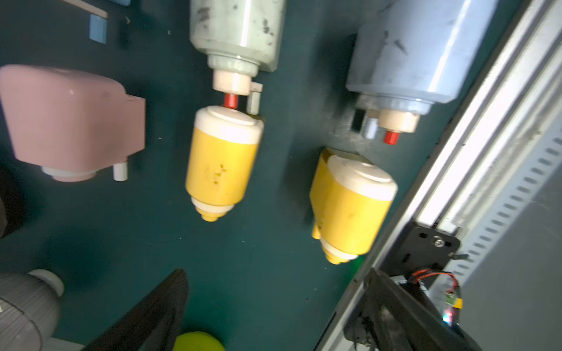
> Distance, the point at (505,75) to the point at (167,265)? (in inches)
17.1 inches.
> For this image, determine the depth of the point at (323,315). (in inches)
11.6 inches.
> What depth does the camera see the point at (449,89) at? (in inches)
4.6 inches.
